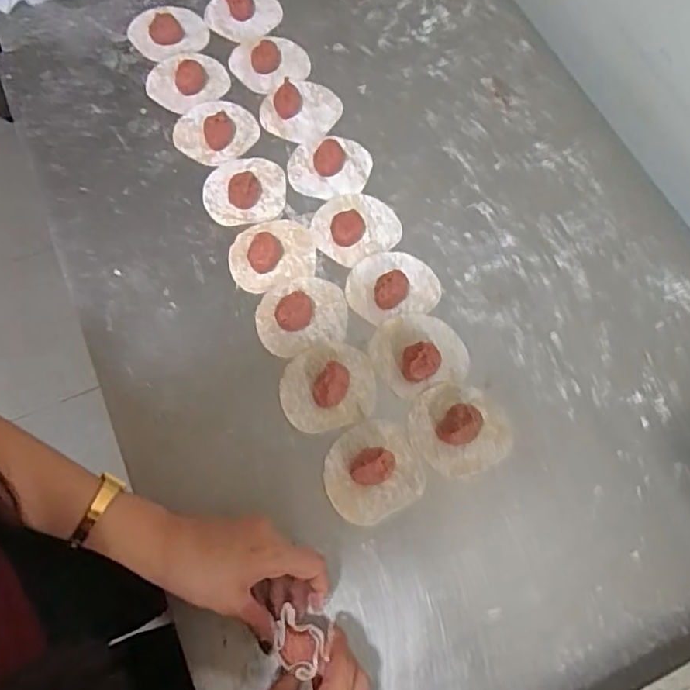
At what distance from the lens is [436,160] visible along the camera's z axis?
61.8 centimetres

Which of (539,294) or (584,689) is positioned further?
(539,294)

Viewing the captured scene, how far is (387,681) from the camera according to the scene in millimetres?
452

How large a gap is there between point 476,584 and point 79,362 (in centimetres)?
106.7

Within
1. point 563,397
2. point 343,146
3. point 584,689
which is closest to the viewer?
point 584,689

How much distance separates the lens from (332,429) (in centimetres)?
51.3

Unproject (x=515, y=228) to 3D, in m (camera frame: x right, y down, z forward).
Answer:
(0.174, -0.121, 0.603)

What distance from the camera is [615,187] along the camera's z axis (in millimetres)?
640

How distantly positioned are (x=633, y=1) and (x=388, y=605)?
888 millimetres

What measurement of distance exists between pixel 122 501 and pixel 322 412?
188 millimetres

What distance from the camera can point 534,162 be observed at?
63.1 centimetres

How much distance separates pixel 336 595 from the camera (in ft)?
1.540

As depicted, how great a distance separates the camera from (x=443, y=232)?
1.948 ft

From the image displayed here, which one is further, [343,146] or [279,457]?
[343,146]

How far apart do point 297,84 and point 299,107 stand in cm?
2.6

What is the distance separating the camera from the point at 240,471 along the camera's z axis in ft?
1.620

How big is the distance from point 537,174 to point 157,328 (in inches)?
16.82

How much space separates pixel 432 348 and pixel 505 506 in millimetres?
148

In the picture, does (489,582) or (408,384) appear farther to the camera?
(408,384)

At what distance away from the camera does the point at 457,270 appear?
1.902 ft

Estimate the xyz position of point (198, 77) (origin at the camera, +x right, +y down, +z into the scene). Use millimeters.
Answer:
(-167, -303, 625)

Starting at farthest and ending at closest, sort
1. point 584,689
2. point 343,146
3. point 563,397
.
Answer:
point 343,146 → point 563,397 → point 584,689

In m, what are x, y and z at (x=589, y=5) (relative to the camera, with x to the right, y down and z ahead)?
(0.353, -0.495, 0.842)
